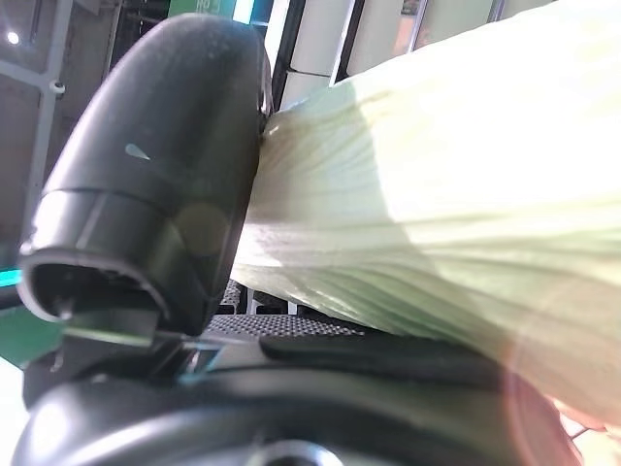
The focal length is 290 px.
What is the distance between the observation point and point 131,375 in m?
0.047

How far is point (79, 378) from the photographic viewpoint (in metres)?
0.047

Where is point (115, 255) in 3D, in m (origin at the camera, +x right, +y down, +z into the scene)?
(-0.024, 0.003, 0.042)

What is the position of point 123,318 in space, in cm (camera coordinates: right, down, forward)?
(-2.7, 1.4, 4.8)

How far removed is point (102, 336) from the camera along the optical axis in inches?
1.87

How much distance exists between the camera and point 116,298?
0.049 meters

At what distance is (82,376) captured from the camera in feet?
0.154

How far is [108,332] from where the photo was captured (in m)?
0.047

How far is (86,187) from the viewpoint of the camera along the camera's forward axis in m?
0.044

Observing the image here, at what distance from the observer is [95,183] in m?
0.044
